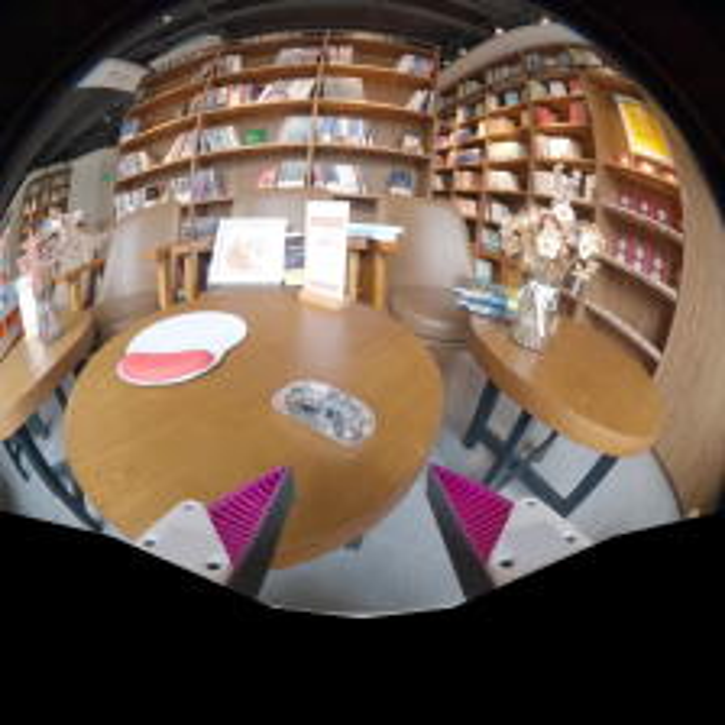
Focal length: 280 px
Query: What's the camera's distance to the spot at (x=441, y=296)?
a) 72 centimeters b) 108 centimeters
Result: b
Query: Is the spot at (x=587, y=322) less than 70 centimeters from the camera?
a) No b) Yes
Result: a
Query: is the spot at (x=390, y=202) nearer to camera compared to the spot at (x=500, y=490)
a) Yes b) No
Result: b
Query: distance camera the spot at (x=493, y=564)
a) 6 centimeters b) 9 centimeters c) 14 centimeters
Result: a
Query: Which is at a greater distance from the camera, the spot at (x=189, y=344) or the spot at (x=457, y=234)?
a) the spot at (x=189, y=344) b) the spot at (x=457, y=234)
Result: b
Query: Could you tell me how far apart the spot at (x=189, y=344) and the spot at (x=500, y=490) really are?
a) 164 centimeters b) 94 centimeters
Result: b
